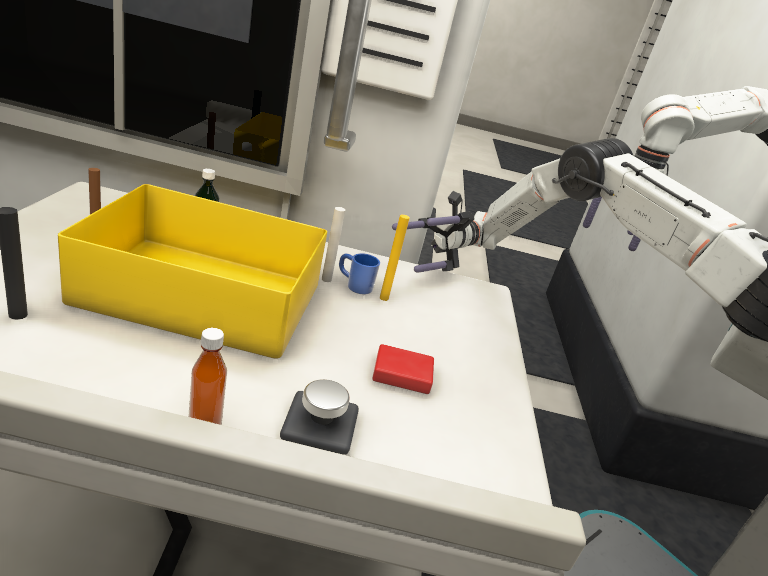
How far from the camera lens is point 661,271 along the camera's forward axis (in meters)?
2.089

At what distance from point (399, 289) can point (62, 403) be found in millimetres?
721

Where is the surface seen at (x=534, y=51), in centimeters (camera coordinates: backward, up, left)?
(-718.8, 303.6, -193.2)

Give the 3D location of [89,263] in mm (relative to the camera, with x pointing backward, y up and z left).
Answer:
(-889, 39, 467)

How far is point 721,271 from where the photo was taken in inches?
32.33

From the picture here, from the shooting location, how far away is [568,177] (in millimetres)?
1030

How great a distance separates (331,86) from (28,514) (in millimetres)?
1374

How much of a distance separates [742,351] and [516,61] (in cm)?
710.6

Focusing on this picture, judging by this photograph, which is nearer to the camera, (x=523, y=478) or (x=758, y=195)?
(x=523, y=478)

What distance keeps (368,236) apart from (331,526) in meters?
0.893

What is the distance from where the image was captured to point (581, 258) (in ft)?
9.797

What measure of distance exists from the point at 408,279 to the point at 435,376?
0.355m

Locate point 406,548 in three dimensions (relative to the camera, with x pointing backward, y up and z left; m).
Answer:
(-0.699, -0.325, -0.028)

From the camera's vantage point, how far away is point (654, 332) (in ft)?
6.658

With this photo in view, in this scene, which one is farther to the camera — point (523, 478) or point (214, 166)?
point (214, 166)

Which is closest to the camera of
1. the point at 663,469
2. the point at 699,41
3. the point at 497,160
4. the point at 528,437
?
the point at 528,437

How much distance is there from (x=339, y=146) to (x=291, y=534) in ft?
2.621

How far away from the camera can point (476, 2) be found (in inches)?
47.32

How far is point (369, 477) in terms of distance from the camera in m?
0.677

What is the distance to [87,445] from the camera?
677 mm

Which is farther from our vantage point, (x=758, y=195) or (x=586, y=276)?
(x=586, y=276)

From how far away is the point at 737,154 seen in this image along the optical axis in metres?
1.785

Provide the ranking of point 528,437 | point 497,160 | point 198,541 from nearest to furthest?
1. point 528,437
2. point 198,541
3. point 497,160
